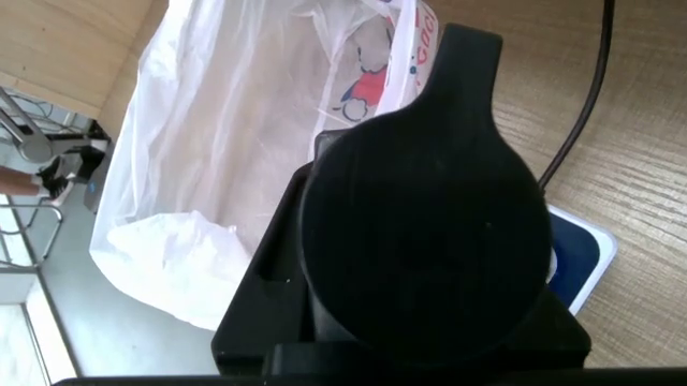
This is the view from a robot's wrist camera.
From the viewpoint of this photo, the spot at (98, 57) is 56 centimeters away.
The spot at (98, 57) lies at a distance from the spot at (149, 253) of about 46 centimeters.
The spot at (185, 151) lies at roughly 35 centimeters from the camera.
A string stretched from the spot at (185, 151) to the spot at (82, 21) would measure 37 centimeters.
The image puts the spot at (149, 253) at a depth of 27 centimeters.
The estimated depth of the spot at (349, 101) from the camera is 31 centimeters.
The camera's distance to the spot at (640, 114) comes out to 20 centimeters.
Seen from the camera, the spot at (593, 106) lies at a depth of 21 centimeters.
